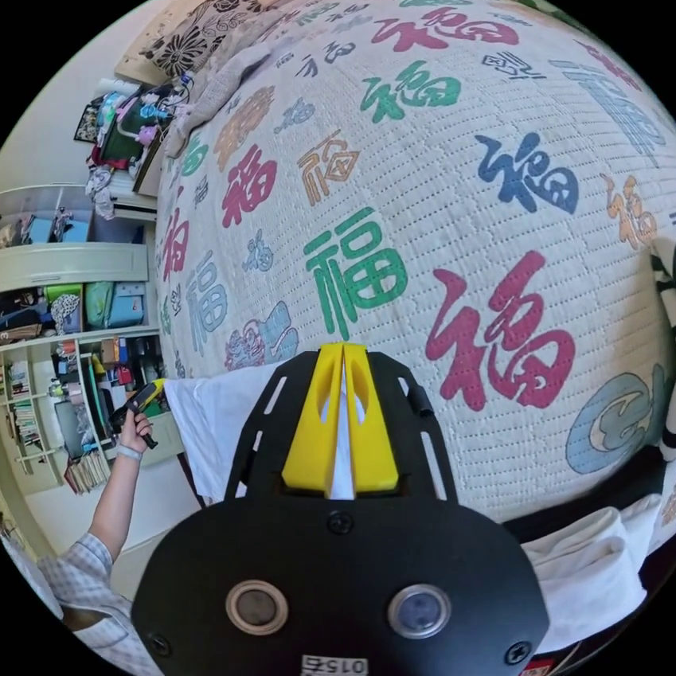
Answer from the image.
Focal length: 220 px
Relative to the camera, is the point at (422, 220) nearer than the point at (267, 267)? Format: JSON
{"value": true}
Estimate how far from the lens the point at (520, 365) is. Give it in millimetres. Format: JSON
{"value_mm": 132}
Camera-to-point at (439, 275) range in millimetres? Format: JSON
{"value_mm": 160}
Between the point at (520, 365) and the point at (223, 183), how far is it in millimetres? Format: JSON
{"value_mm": 485}
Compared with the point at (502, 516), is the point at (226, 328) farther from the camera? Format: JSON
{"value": true}
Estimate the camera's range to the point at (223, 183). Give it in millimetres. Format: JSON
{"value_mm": 315}
